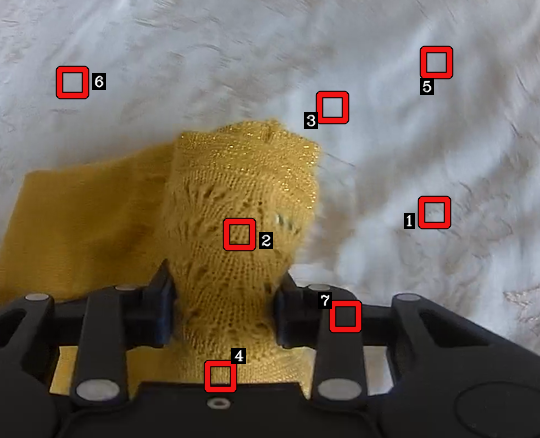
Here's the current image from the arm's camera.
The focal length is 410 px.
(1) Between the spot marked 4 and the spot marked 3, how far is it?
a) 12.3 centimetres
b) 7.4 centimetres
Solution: a
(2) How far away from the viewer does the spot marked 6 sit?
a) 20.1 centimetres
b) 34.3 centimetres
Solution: b
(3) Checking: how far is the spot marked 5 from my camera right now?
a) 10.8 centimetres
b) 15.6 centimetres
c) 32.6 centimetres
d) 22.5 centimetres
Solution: b
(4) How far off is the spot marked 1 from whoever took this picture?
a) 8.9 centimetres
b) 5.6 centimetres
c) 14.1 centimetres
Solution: c
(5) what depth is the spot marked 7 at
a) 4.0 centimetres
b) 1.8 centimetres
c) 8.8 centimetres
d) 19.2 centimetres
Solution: c
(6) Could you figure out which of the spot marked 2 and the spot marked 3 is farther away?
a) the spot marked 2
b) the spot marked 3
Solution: b
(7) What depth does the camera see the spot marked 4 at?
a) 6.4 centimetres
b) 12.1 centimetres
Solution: b
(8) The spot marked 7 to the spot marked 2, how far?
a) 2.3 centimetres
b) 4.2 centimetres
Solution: b
